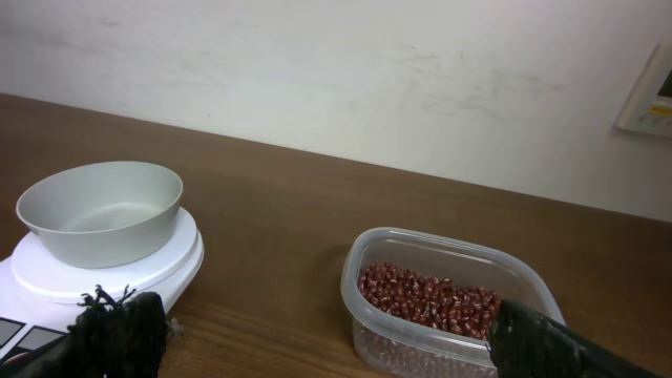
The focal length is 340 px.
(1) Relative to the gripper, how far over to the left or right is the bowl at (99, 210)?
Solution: It comes to 23.2 cm to the left.
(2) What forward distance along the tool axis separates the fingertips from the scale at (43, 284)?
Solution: It's 13.4 cm.
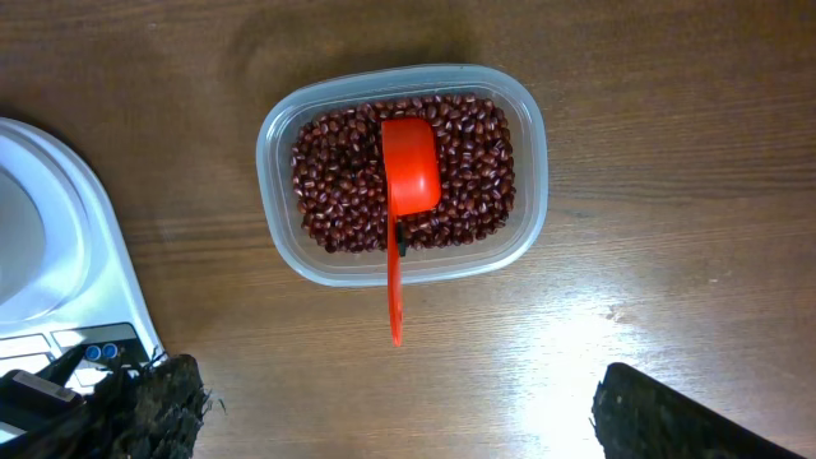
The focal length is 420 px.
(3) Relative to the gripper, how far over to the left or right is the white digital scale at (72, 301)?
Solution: It comes to 25.3 cm to the left.
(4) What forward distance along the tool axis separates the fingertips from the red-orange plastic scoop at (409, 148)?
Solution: It's 15.9 cm.
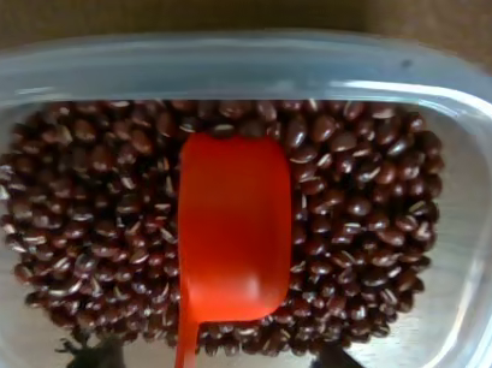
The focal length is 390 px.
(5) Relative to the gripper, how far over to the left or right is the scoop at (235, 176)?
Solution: It comes to 0.3 cm to the right.
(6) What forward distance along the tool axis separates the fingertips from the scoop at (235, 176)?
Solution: It's 2.5 cm.
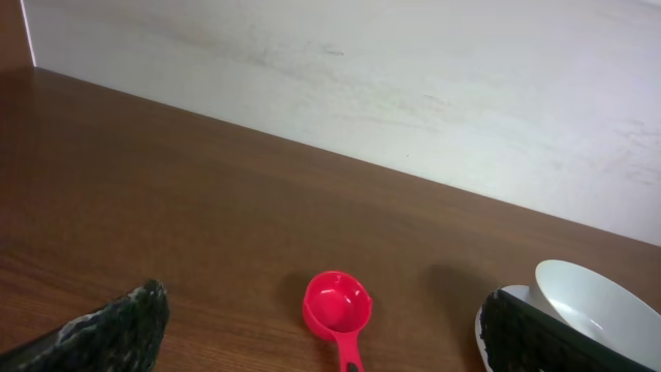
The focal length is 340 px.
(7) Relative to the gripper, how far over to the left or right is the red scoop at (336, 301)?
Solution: It comes to 0.5 cm to the right.
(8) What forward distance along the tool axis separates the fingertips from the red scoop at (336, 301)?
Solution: It's 16.2 cm.
